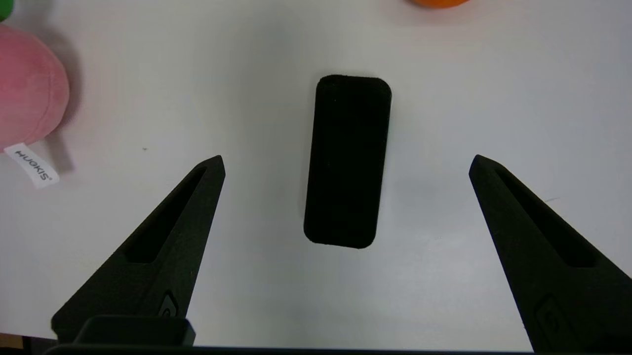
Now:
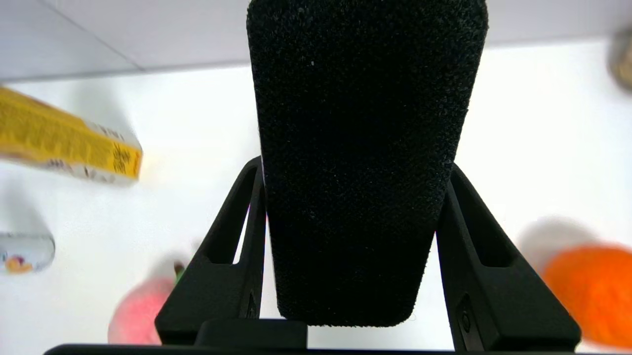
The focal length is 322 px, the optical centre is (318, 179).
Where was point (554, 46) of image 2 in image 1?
out of view
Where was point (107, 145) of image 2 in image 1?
out of view
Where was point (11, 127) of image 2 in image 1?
out of view
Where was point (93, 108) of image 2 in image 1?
out of view
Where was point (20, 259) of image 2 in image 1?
out of view
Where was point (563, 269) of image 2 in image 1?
out of view
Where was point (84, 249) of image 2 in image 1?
out of view
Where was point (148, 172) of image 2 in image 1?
out of view
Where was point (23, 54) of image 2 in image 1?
out of view
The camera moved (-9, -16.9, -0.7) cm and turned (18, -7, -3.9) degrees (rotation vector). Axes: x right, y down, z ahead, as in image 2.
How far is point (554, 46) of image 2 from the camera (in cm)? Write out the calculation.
In image 1: out of view, so can't triangulate
Depth ≈ 32.1 cm
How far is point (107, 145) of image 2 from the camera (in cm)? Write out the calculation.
In image 1: out of view, so can't triangulate
Depth ≈ 37.5 cm
